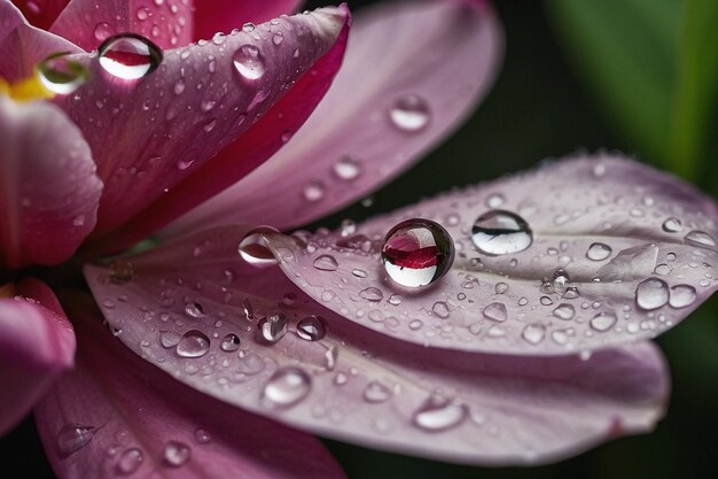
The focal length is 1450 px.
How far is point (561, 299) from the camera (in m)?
0.090
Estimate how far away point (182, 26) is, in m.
0.096
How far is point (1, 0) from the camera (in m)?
0.086
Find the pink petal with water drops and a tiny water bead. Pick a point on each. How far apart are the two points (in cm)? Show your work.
Pink petal with water drops: pixel (360, 364), depth: about 8.7 cm
Tiny water bead: pixel (418, 253), depth: about 9.3 cm
Offset in the image plane: about 0.8 cm
Depth offset = 9.3 - 8.7 = 0.6 cm
Straight-line distance = sqrt(offset in the image plane^2 + depth offset^2) = sqrt(0.8^2 + 0.6^2) = 1.0 cm
